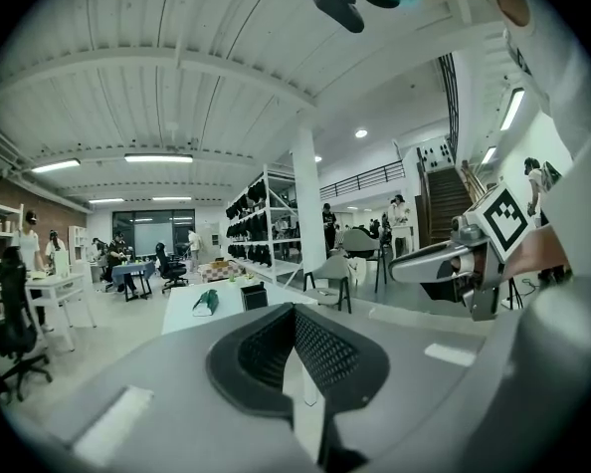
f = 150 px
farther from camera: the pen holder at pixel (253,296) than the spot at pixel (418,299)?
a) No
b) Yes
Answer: a
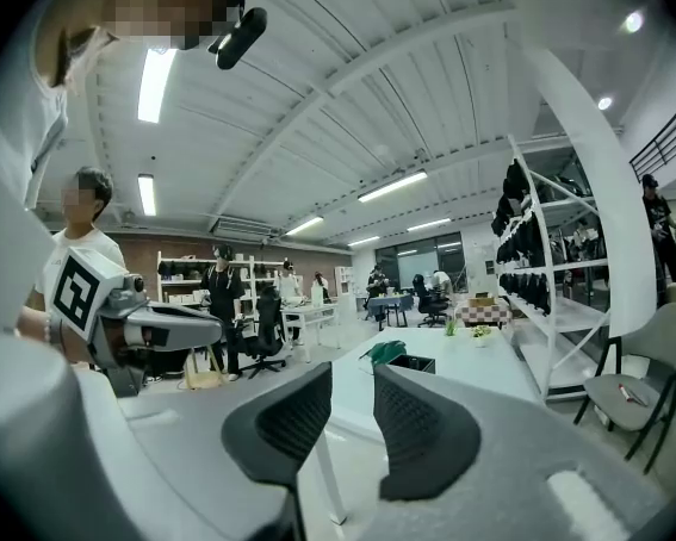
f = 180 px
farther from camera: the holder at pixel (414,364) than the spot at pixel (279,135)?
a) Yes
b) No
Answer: b
